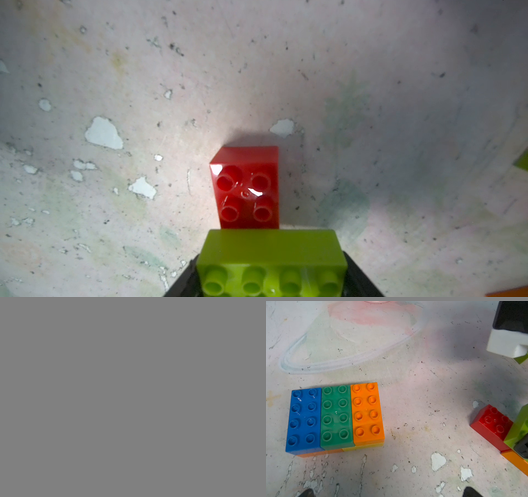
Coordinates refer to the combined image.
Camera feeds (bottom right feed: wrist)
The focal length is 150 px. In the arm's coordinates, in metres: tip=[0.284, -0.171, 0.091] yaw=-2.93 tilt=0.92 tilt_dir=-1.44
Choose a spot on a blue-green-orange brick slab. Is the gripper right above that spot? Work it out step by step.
Blue-green-orange brick slab: at (335, 418)
Where the gripper would land: (381, 485)
Gap right in the image ≈ -0.051 m
Gap up in the image ≈ 0.060 m
Image right, in the arm's axes = (cos(yaw), sin(yaw)) = (cos(-2.93), sin(-2.93)) = (-0.978, -0.210)
Image up, in the arm's axes = (-sin(yaw), cos(yaw)) = (0.210, -0.978)
Move = gap right × image right + gap up × image up = -0.051 × (-0.978, -0.210) + 0.060 × (0.210, -0.978) = (0.062, -0.048) m
Goal = tip + move = (0.284, -0.171) + (0.062, -0.048) = (0.346, -0.219) m
Distance to move = √(0.062² + (-0.048)²) = 0.078 m
Lined up (within 0.02 m)? 0.078 ≥ 0.02, so no
